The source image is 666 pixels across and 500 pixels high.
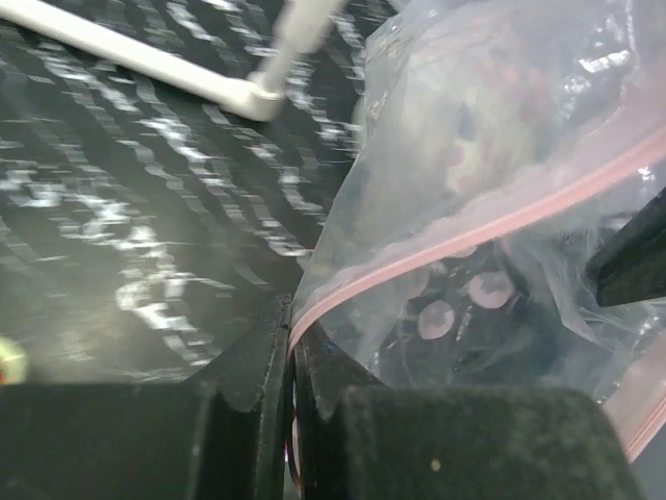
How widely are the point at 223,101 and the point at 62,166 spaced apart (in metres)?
0.16

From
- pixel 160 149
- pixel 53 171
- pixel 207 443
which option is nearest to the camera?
pixel 207 443

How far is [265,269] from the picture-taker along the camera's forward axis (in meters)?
0.42

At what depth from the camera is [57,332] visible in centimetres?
32.8

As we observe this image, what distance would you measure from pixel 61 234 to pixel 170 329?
0.387 ft

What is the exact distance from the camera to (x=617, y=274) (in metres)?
0.14

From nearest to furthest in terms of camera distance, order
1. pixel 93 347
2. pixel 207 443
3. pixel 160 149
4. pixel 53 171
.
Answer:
1. pixel 207 443
2. pixel 93 347
3. pixel 53 171
4. pixel 160 149

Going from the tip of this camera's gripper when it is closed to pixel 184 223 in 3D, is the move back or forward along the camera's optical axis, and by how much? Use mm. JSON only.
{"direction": "forward", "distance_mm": 254}

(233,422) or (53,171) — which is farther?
(53,171)

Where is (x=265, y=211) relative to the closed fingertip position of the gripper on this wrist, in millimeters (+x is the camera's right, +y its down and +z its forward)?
(-53, -57, 295)

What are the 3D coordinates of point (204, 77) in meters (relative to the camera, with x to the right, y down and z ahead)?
(-0.125, -0.168, 0.430)

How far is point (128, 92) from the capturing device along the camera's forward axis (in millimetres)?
418

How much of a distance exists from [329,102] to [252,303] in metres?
0.26

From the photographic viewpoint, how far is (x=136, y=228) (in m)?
0.38

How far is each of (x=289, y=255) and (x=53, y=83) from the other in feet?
0.88

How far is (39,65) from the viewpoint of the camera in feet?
1.27

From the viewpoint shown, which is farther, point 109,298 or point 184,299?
point 184,299

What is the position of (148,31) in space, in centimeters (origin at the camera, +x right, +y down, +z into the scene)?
(-19.1, -22.5, 44.9)

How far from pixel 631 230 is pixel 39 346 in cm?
36.7

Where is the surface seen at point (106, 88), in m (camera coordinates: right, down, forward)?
(-0.215, -0.154, 0.410)

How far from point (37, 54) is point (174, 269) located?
0.24 meters

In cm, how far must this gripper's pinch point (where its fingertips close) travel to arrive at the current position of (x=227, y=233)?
28.4

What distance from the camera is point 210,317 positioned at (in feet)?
1.27

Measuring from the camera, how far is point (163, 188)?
0.40 metres

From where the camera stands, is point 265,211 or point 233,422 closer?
point 233,422

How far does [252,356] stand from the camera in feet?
0.30

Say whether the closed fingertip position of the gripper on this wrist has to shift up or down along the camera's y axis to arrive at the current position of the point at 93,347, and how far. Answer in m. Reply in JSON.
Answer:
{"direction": "down", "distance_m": 0.057}
